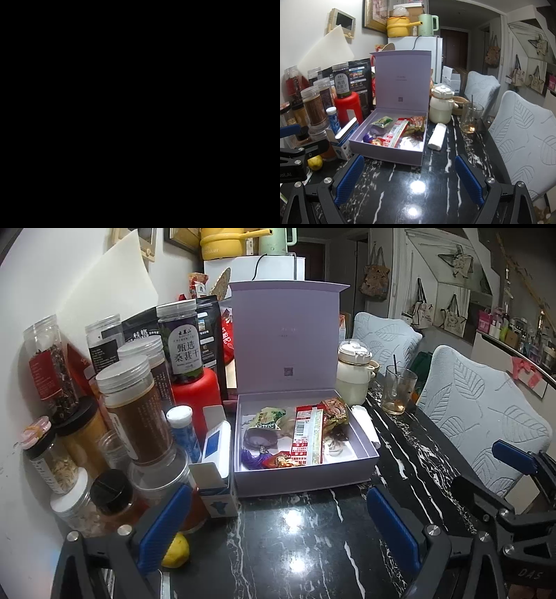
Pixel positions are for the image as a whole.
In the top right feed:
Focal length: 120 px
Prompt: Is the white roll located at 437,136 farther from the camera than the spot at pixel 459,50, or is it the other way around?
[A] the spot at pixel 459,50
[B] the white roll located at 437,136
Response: A

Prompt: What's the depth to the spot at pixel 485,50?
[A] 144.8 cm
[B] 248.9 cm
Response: B

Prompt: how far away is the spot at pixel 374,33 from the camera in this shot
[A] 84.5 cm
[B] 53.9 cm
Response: A

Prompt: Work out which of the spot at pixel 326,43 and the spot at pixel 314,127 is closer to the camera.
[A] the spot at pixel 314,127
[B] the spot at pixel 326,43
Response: A

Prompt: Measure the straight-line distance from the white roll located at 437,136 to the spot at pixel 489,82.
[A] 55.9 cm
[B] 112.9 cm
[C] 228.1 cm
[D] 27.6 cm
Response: A

